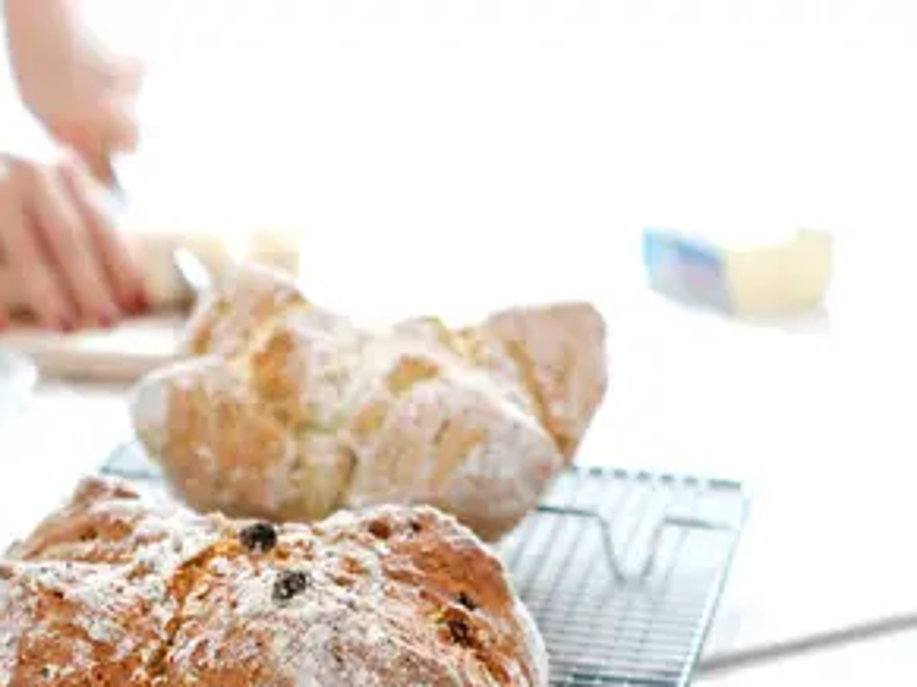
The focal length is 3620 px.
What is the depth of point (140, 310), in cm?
181.8
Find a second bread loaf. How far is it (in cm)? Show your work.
Pixel: (367, 408)
Opposite edges: (133, 408), (600, 401)
Apparent span = sqrt((600 - 133)^2 + (408 - 401)^2) = 467 px
Actual span: about 18.5 cm
Depth = focal length * actual span / apparent span = 3620 * 18.5 / 467 = 143.4 cm
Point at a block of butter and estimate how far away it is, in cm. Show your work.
Pixel: (742, 269)
Opposite edges: (644, 263), (830, 275)
Apparent span = sqrt((830 - 644)^2 + (275 - 263)^2) = 186 px
Actual span: about 9.4 cm
Depth = focal length * actual span / apparent span = 3620 * 9.4 / 186 = 182.9 cm
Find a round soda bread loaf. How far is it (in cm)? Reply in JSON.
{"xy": [231, 682], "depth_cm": 116.2}
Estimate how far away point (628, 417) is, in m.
1.672
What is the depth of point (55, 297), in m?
1.787
